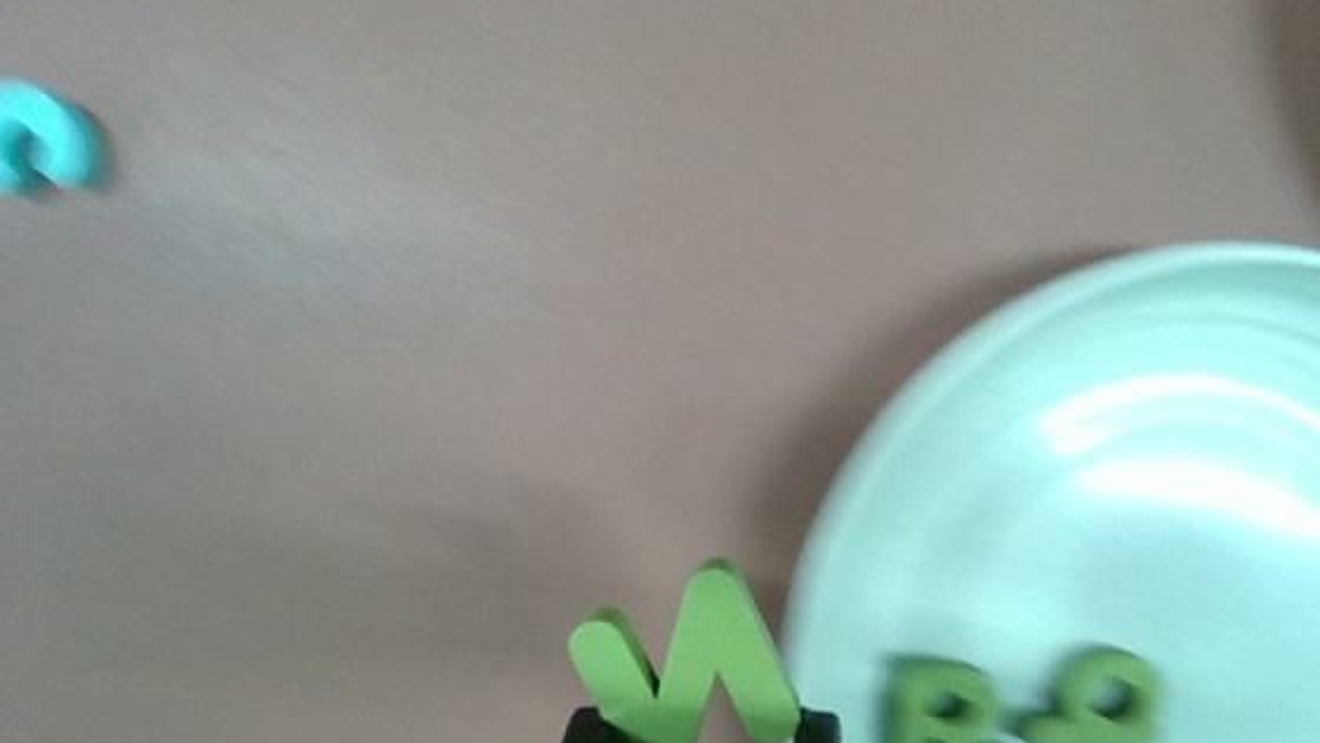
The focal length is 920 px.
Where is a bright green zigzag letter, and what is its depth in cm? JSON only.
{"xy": [720, 640], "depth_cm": 14.5}
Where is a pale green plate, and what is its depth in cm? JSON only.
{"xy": [1212, 458], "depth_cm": 22.3}
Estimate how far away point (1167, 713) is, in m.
0.229
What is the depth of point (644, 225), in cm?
21.5
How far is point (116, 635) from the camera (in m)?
0.218
